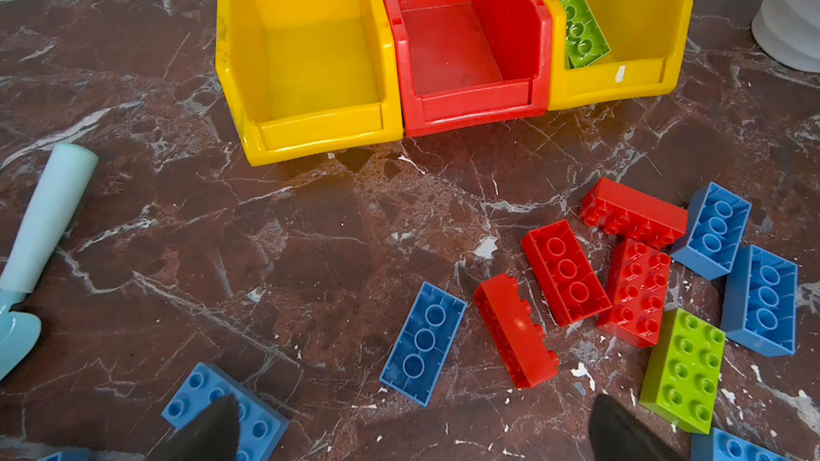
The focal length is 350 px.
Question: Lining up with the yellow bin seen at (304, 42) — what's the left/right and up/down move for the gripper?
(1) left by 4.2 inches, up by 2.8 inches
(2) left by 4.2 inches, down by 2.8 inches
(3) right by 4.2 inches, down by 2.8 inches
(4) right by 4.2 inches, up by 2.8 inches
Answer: (1)

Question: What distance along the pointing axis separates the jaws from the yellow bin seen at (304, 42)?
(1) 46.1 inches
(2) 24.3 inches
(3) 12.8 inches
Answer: (3)

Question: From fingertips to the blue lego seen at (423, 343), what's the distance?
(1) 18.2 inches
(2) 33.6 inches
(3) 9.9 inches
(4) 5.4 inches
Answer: (4)

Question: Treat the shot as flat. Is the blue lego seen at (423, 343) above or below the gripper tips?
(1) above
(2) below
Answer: (1)

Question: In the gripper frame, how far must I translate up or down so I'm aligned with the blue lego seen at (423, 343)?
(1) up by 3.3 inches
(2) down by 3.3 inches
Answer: (2)

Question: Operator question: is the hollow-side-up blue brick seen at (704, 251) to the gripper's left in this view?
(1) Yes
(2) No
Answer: (2)

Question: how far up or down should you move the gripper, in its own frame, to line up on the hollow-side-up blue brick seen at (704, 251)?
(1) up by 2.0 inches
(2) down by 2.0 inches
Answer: (2)

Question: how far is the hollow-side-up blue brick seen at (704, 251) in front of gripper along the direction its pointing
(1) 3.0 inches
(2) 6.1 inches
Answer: (2)

